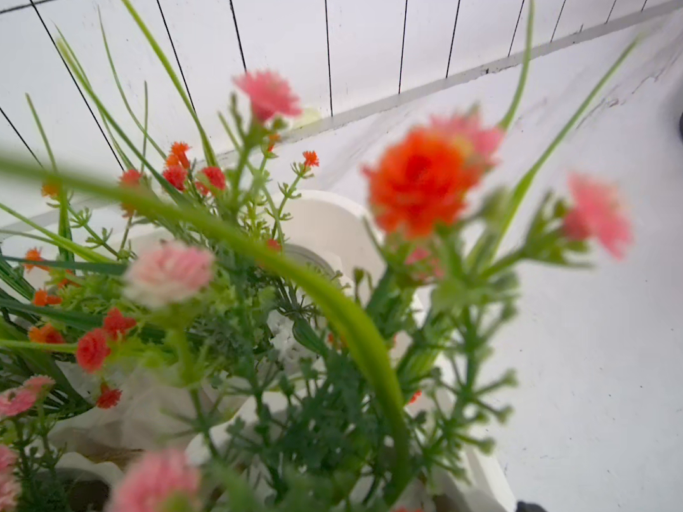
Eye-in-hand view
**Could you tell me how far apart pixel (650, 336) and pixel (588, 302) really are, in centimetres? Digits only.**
3.8

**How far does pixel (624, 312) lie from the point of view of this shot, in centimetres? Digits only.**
28.4

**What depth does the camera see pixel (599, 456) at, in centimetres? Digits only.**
23.3

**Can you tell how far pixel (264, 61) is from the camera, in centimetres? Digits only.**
37.3

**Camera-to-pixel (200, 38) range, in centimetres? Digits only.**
33.8

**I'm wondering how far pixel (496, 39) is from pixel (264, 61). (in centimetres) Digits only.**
25.1

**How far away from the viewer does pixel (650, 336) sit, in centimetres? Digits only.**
27.4

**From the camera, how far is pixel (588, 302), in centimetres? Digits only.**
28.8

